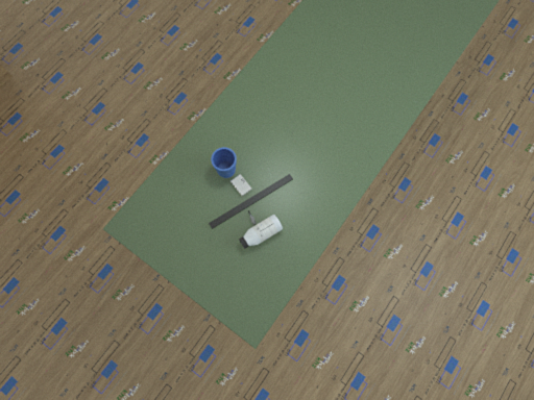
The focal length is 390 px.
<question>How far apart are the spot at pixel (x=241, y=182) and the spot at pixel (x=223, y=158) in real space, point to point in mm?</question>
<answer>~81mm</answer>
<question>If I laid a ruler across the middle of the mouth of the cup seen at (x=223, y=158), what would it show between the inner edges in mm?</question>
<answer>~56mm</answer>
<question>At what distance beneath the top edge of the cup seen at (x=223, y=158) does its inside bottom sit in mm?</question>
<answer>~72mm</answer>
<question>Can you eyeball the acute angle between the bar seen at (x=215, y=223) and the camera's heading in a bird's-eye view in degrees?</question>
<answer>~53°</answer>
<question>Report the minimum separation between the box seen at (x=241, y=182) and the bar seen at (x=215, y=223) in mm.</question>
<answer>~16mm</answer>
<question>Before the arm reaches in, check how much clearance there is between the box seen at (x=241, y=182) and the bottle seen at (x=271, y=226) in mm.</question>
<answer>~92mm</answer>
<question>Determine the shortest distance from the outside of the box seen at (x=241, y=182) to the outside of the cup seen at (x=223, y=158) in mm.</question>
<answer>~11mm</answer>
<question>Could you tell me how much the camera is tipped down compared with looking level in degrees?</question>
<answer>~74°</answer>
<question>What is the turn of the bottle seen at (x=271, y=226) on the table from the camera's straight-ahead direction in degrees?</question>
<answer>~54°</answer>
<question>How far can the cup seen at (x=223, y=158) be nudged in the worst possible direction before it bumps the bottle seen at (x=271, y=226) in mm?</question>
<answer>~153mm</answer>
